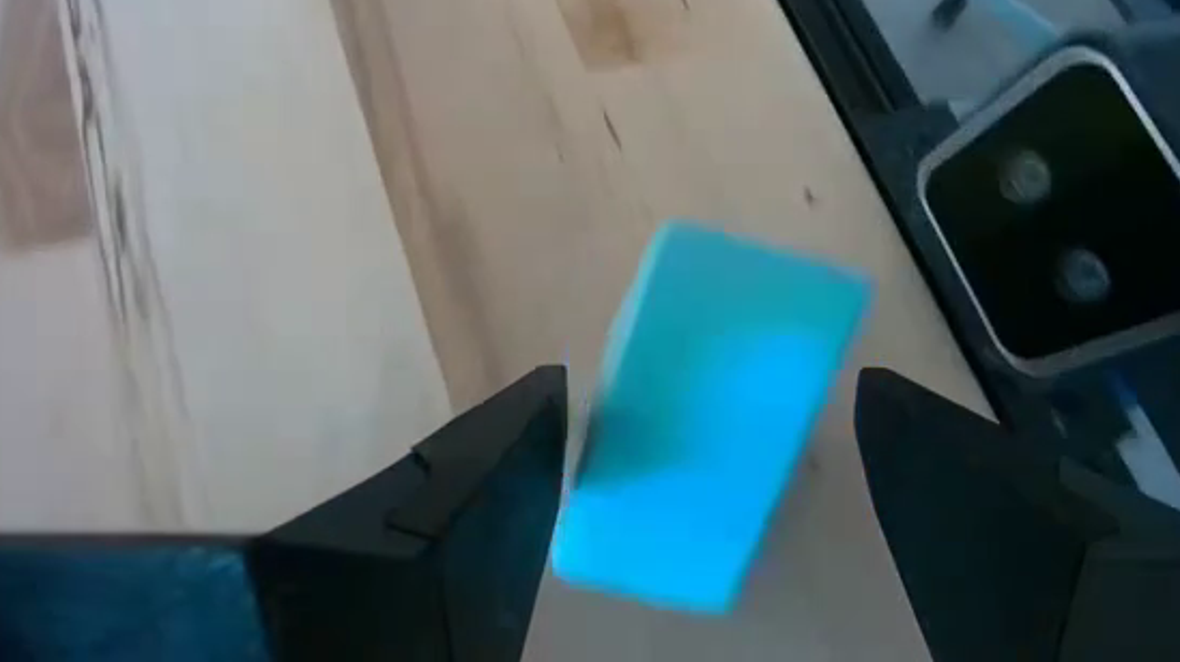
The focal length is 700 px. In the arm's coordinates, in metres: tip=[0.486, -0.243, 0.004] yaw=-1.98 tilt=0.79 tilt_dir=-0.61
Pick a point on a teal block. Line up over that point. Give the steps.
Teal block: at (710, 437)
Spot straight below the gripper: (724, 402)
Offset right in the picture ≈ -0.006 m
Offset up in the picture ≈ -0.008 m
Picture right, in the arm's axes = (cos(yaw), sin(yaw)) = (cos(-1.98), sin(-1.98)) = (-0.398, -0.917)
Picture up, in the arm's axes = (-sin(yaw), cos(yaw)) = (0.917, -0.398)
Move = offset right · picture right + offset up · picture up = -0.006 · (-0.398, -0.917) + (-0.008) · (0.917, -0.398) = (-0.005, 0.009) m
Goal = tip + move = (0.486, -0.243) + (-0.005, 0.009) = (0.481, -0.234) m
Distance to move = √((-0.005)² + 0.009²) = 0.010 m
Lined up before moving (within 0.02 m)? 0.010 < 0.02, so yes
